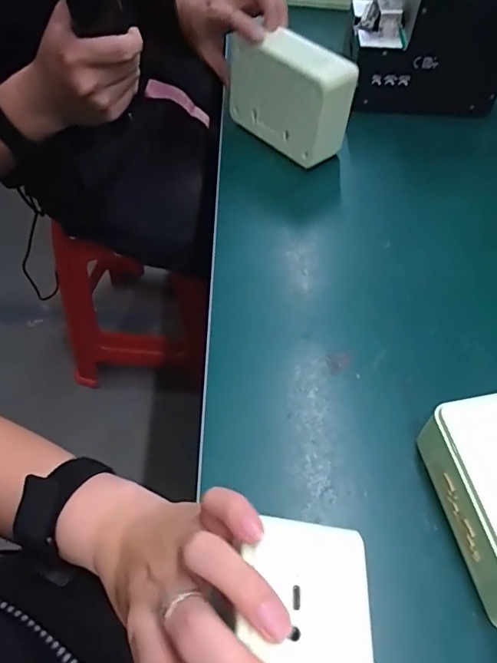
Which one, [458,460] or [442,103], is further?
[442,103]

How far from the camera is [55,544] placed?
0.920 feet

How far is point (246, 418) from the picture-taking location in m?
0.400

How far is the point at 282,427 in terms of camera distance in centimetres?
39.6

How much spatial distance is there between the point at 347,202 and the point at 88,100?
0.929 ft

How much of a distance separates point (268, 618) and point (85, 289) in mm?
1144

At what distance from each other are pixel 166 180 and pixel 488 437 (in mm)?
578

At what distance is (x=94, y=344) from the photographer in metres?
1.102

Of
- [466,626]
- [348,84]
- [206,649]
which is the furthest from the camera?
[348,84]

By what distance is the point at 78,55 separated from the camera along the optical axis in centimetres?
42.7

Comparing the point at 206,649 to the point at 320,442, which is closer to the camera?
the point at 206,649

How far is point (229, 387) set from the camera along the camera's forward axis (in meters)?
0.415

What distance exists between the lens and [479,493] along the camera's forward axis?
31.6cm

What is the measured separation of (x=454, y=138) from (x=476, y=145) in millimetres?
28

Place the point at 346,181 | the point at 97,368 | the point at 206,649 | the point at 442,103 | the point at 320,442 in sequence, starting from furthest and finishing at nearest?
the point at 97,368
the point at 442,103
the point at 346,181
the point at 320,442
the point at 206,649

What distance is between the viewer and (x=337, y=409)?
0.404m

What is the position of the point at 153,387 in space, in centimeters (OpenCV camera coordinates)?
(-24.2, 14.1, 125.7)

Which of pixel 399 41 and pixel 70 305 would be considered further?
pixel 70 305

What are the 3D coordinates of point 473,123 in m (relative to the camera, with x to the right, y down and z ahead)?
(0.289, -0.266, 0.637)

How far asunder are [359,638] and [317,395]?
0.738 feet

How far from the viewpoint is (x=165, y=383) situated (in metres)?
1.259

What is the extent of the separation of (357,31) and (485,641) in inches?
24.91

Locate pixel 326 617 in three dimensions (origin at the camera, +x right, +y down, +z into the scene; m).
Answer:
(0.031, 0.114, 0.198)
